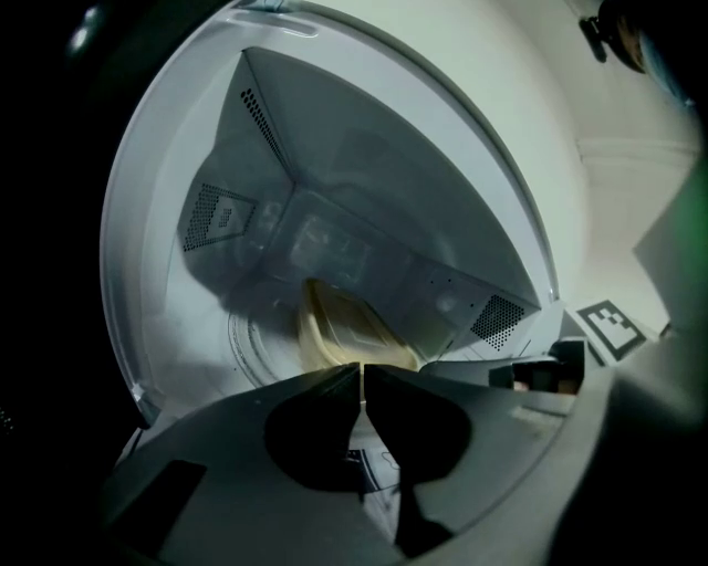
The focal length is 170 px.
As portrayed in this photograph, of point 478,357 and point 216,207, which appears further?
point 478,357

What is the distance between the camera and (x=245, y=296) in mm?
186

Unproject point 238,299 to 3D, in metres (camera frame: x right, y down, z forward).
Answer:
(-0.140, 0.020, 0.174)

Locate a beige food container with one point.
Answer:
(339, 338)

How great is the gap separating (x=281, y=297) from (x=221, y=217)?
0.461 feet

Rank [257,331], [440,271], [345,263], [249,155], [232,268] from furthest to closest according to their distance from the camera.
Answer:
1. [345,263]
2. [440,271]
3. [232,268]
4. [257,331]
5. [249,155]

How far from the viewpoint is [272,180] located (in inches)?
6.71

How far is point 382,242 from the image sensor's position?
13.14 inches

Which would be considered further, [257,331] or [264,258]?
[264,258]

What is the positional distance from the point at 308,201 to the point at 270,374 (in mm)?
273

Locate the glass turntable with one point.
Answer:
[256, 345]

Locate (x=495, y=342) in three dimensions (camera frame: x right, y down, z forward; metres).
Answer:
(0.161, 0.069, 0.155)

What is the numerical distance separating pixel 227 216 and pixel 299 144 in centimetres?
10.4

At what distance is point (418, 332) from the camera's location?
26.2 centimetres

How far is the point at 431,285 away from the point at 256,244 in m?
0.306

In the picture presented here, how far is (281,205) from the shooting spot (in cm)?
24.7

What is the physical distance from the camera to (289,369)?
0.130 m

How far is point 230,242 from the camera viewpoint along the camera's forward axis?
17.7 cm

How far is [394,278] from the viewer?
1.177 ft
